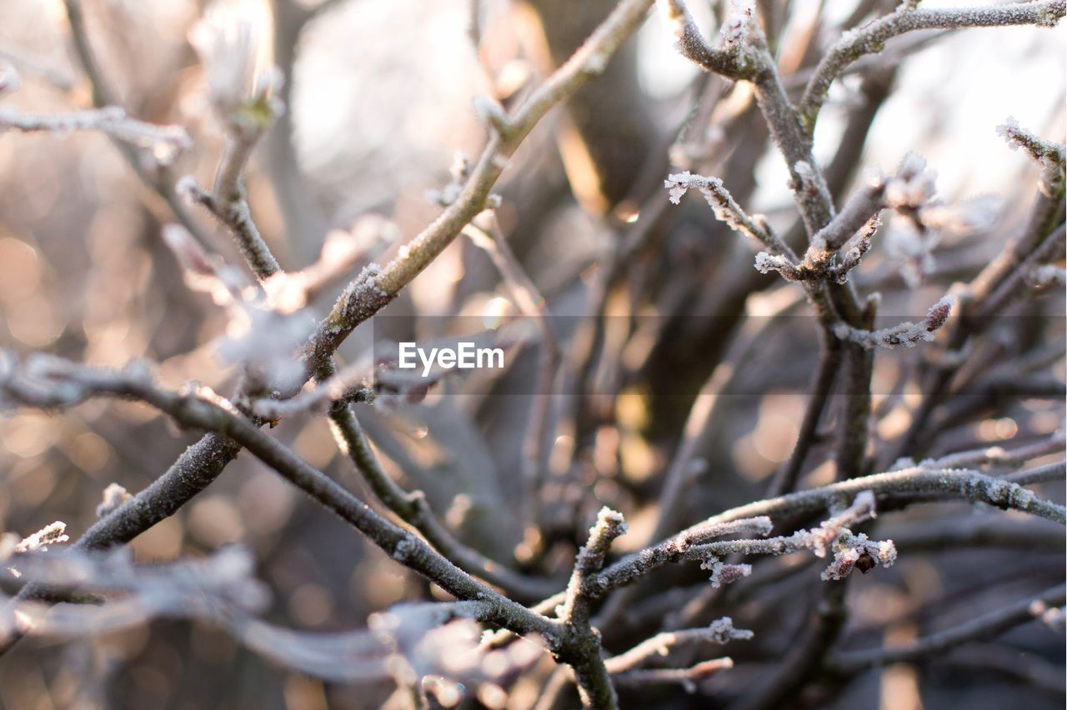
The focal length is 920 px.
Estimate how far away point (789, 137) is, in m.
0.25
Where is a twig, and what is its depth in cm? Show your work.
Location: (673, 641)
Edge pixels: (604, 663), (750, 631)
Size in the image = sqrt((750 - 604)^2 + (663 - 631)^2) = 149 px
True size: about 4.5 cm
Distance from the camera = focal length * true size / size in the image = 920 * 4.5 / 149 = 27.8 cm
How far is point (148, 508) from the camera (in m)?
0.24
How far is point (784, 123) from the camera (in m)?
0.25
